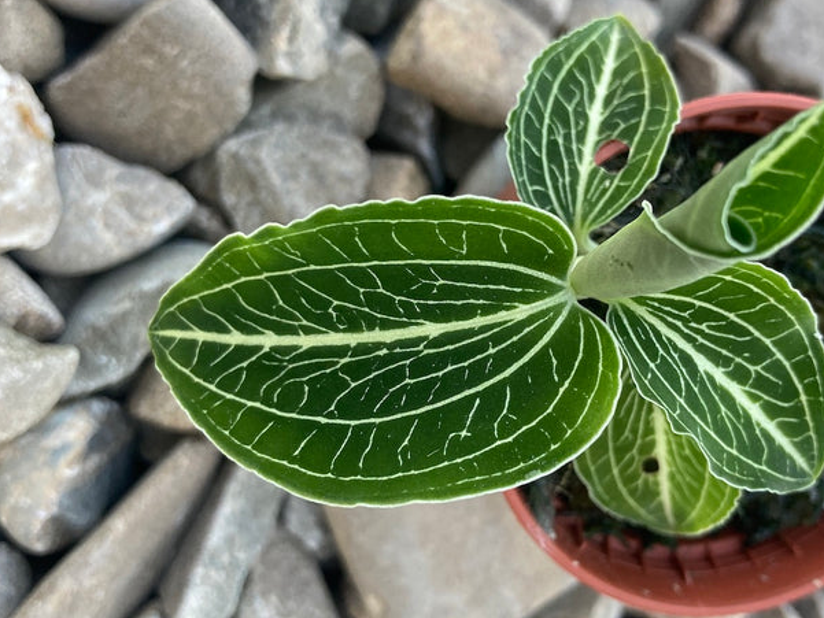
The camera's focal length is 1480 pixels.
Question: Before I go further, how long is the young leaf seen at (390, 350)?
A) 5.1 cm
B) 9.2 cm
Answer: A)

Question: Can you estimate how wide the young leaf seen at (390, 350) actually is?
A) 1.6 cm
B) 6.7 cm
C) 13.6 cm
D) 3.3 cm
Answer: D)

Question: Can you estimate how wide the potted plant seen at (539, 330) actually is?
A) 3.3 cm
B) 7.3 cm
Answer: B)

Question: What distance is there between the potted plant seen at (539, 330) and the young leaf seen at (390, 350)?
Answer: 1.8 cm.

